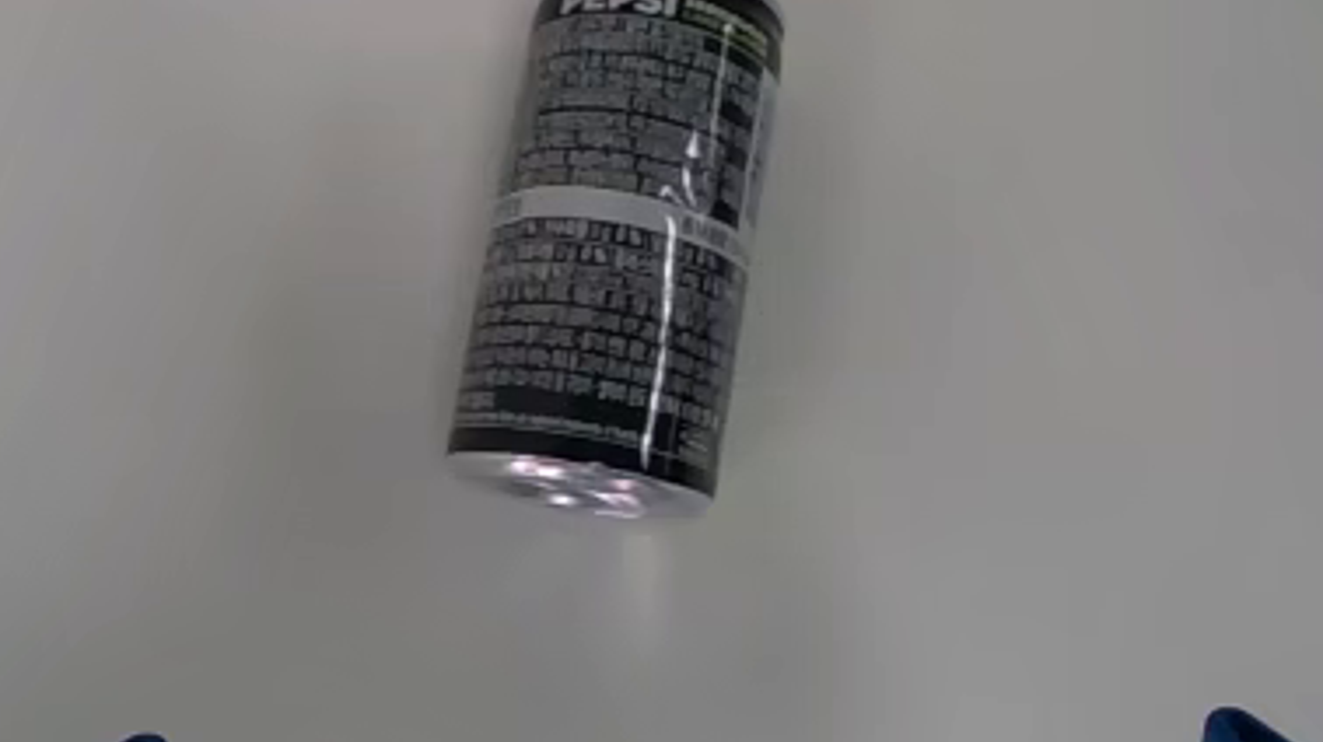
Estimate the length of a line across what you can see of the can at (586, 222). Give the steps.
Real size ~ 5.0 cm
Edges: (494, 206), (750, 251)
Apparent size = sqrt((750 - 494)**2 + (251 - 206)**2) = 260 px
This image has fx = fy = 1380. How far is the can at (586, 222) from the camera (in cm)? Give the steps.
Depth = focal length * real size / apparent size = 1380 * 5.0 / 260 = 26.5 cm
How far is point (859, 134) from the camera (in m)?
0.305
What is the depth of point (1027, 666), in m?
0.275
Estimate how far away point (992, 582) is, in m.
0.279
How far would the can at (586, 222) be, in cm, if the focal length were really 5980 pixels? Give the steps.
Depth = focal length * real size / apparent size = 5980 * 5.0 / 260 = 115.0 cm
